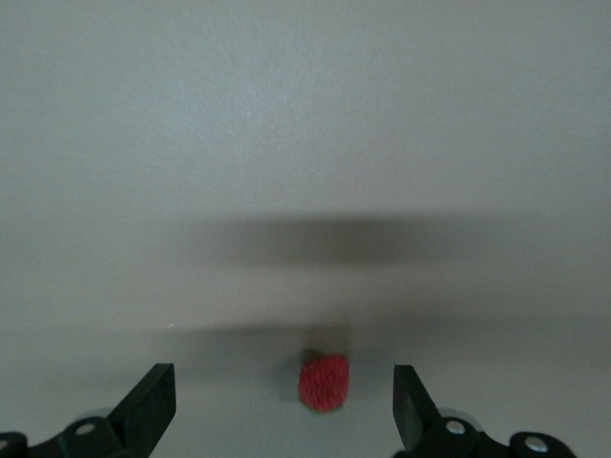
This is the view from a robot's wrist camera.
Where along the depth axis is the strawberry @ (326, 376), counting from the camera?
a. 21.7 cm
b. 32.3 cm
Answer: a. 21.7 cm
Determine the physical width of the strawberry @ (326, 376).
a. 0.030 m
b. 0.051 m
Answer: a. 0.030 m
